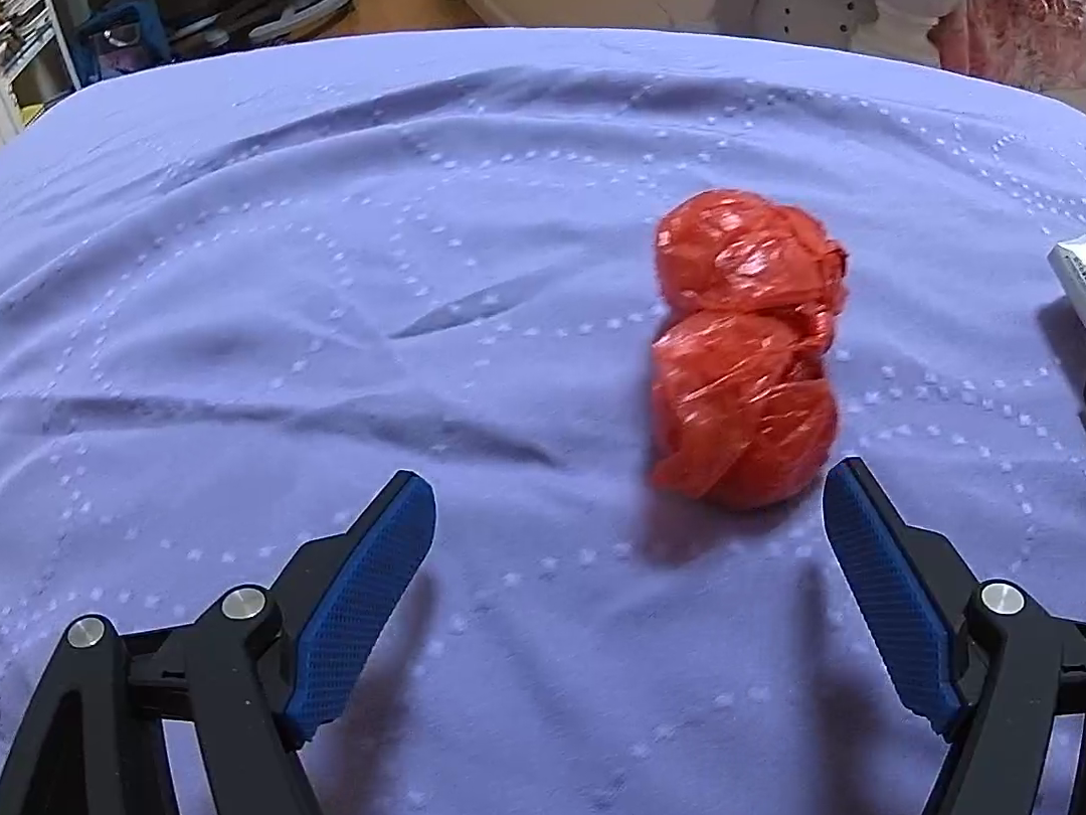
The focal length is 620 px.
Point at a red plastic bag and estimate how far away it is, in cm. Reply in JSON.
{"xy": [744, 404], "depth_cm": 11.8}
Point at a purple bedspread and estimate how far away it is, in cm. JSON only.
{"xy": [229, 291], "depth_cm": 17.3}
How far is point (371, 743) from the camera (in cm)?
9.4
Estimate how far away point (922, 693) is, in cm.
6.3
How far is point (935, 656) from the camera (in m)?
0.063
